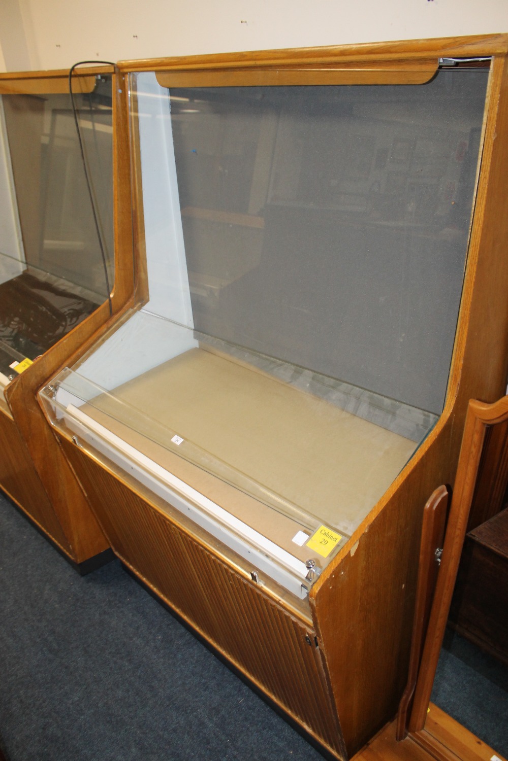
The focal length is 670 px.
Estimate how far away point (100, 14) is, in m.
2.67
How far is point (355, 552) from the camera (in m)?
1.67
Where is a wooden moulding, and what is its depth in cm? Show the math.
Pixel: (308, 74)
Edges: (157, 78), (436, 69)
Size in pixels = √((436 - 157)² + (78 - 69)²) = 279 px
Physical size ≈ 77.8 cm
Distance = focal length × physical size / size in pixels = 670 × 77.8 / 279 = 186.8 cm
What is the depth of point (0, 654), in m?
2.79
